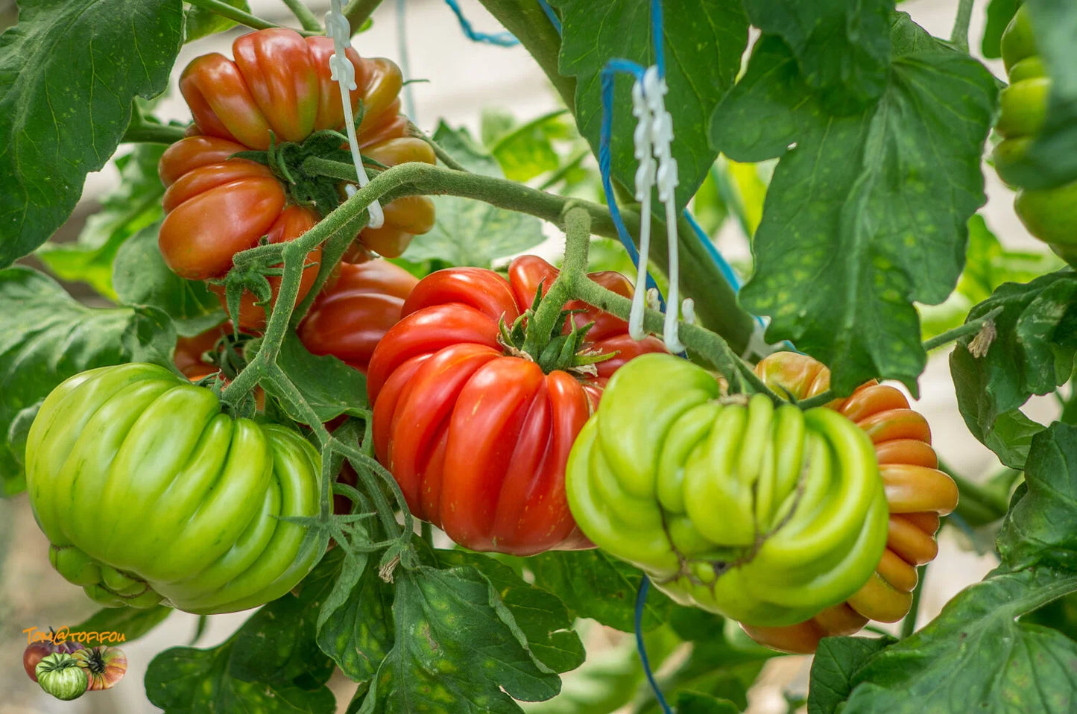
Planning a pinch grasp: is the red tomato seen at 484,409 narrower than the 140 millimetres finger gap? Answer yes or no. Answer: Yes
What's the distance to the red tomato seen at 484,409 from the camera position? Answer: Roughly 477 millimetres
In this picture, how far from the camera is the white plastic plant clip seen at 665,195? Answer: Roughly 420 millimetres
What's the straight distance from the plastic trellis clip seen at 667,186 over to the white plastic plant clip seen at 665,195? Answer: Roughly 4 millimetres
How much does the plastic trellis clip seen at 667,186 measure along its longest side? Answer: Roughly 90 millimetres
